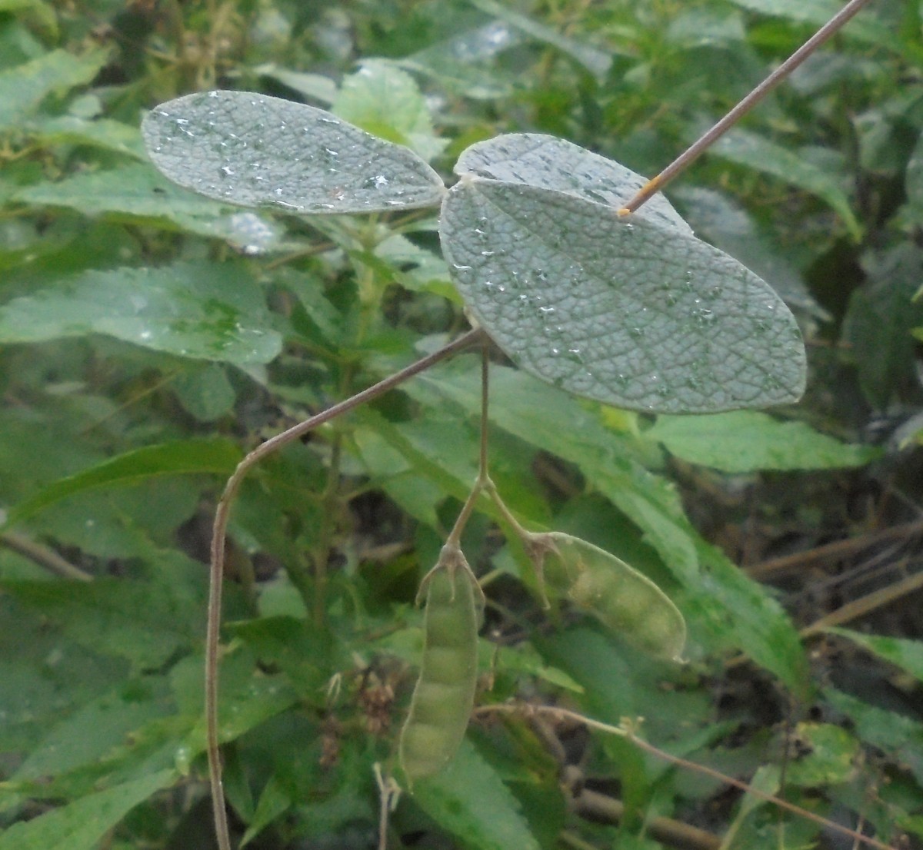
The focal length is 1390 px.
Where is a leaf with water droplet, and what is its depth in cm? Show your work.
Position in the image: (619, 301)
Endpoints: (439, 227), (802, 382)
Size in pixels = sqrt((802 - 439)^2 + (382 - 227)^2) = 395 px
True size ≈ 3.4 cm
Distance from the camera = focal length * true size / size in pixels = 1390 * 3.4 / 395 = 12.0 cm
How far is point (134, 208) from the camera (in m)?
0.188
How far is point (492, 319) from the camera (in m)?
0.117
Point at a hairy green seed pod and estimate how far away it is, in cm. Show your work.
Position in the image: (442, 673)
Endpoints: (424, 776), (458, 553)
Size in pixels = sqrt((458 - 424)^2 + (776 - 553)^2) = 226 px
True size ≈ 2.4 cm
Distance from the camera = focal length * true size / size in pixels = 1390 * 2.4 / 226 = 14.8 cm
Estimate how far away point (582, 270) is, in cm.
12.4
